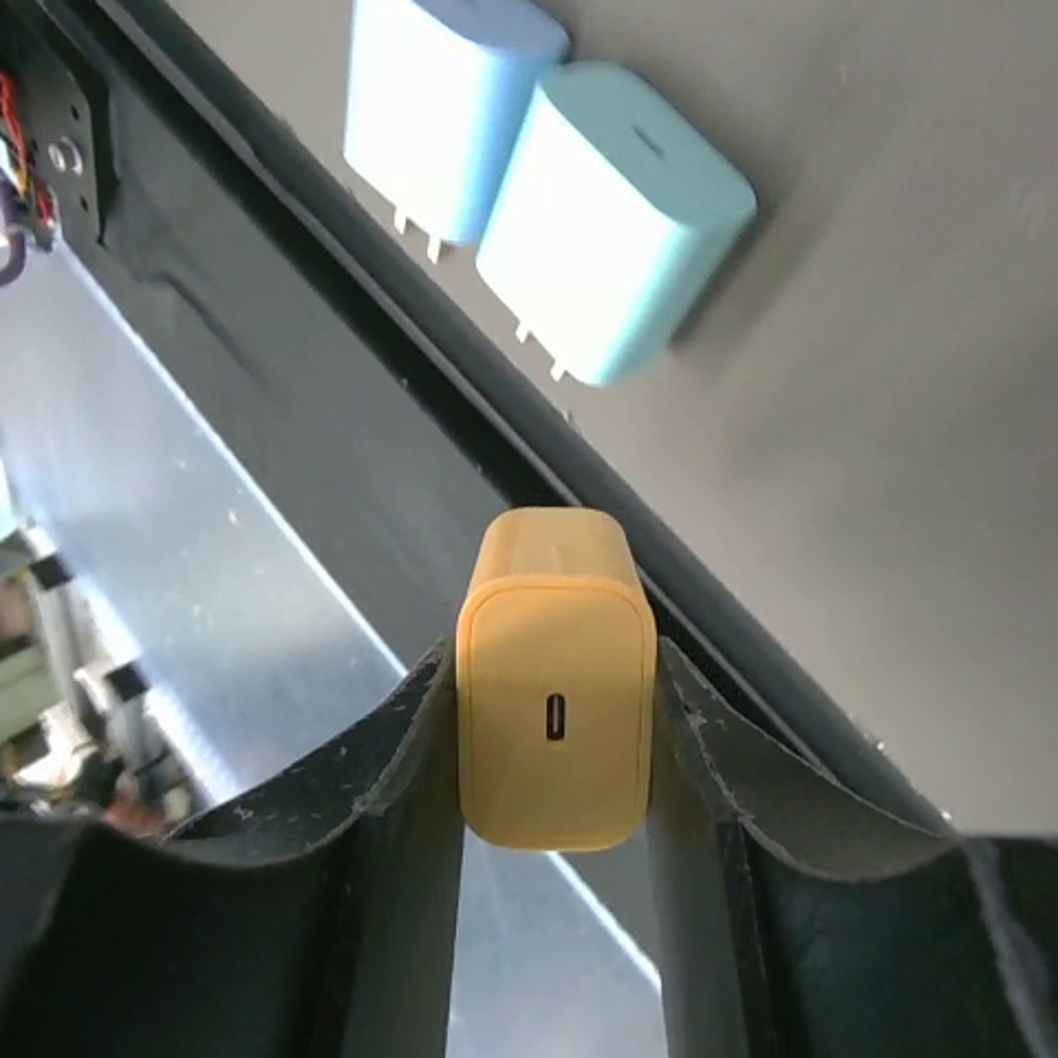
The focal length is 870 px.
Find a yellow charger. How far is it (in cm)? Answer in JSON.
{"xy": [547, 596], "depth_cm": 11.6}
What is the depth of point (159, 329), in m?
0.37
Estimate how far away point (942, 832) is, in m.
0.20
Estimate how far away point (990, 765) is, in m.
0.18
